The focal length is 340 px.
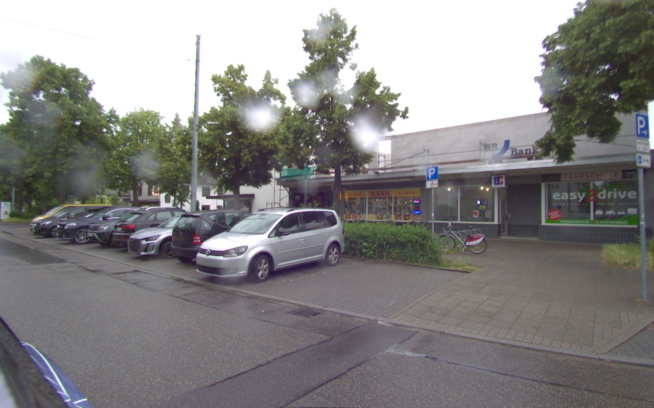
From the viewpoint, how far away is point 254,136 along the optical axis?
2072 cm

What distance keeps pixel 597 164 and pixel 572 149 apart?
11.8 feet

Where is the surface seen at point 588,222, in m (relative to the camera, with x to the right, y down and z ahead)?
(12.53, 0.90, 15.96)

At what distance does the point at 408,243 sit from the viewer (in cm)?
1017

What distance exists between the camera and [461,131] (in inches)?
764

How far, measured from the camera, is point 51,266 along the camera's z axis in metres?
9.53

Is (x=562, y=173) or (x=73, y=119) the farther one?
(x=73, y=119)

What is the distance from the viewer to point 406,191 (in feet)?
71.9

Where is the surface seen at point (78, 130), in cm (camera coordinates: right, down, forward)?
(-2029, -586, 2837)

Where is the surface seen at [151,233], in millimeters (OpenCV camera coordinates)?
(-5548, 979, 11028)

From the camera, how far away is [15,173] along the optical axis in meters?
40.1

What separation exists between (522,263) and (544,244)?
6614mm

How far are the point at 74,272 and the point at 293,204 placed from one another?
20153mm

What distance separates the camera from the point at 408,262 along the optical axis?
9919 mm

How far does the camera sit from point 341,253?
9.89m

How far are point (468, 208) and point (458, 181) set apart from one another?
64.8 inches

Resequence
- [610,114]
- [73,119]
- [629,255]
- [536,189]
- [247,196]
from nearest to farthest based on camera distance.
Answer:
[629,255] → [610,114] → [536,189] → [73,119] → [247,196]

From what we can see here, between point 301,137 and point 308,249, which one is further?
point 301,137

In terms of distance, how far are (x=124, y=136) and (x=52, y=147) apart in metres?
7.35

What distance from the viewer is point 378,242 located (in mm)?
10526

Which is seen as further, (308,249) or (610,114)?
(610,114)

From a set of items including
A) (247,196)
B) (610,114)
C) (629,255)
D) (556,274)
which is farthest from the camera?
(247,196)

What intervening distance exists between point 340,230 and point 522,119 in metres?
13.3
